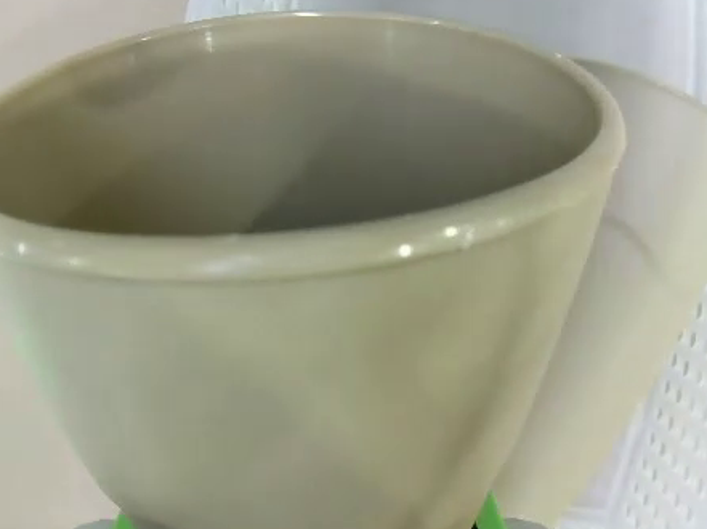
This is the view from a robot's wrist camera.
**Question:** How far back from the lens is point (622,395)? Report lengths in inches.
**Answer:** Approximately 6.4 in

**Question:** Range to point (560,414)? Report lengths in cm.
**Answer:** Approximately 16.0 cm

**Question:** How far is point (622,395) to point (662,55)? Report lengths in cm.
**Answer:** Approximately 16.4 cm

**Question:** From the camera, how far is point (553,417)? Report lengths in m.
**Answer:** Approximately 0.161 m

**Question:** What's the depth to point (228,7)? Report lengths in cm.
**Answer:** Approximately 18.5 cm

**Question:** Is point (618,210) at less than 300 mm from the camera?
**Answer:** Yes

